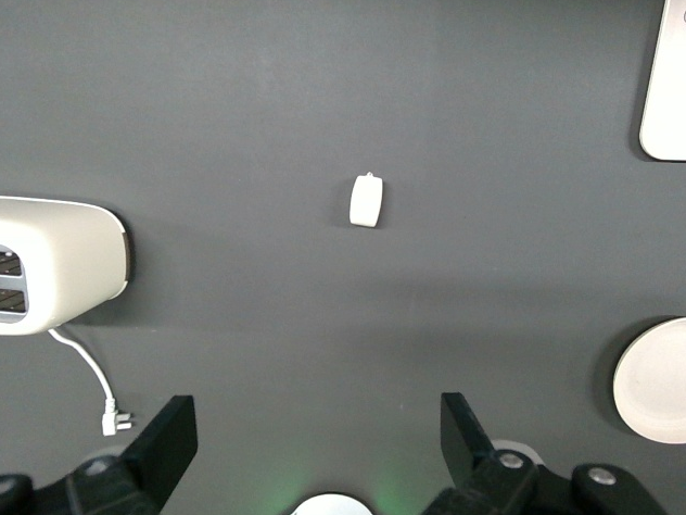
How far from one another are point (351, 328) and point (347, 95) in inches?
12.53

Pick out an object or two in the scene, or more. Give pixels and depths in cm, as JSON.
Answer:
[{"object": "loose plug", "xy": [113, 422], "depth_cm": 64.2}, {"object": "white toaster", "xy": [55, 263], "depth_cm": 44.9}]

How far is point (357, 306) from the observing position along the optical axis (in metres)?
0.602

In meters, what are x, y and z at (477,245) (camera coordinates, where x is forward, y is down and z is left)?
(0.574, -0.017, -0.183)

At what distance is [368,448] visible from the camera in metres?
0.654

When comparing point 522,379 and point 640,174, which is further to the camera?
point 522,379

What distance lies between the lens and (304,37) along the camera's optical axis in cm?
52.3

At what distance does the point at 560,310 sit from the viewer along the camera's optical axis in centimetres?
59.0

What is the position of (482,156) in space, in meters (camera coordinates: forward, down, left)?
(0.547, -0.131, -0.182)

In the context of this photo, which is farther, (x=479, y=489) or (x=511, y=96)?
(x=511, y=96)

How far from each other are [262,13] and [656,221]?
0.579 meters

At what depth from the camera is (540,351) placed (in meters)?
0.605

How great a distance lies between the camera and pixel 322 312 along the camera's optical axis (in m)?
0.606

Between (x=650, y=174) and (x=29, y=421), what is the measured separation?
0.983m

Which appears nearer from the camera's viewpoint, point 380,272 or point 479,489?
point 479,489

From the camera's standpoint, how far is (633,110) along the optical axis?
1.727 feet

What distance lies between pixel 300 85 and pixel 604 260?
1.545 feet

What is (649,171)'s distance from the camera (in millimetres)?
542
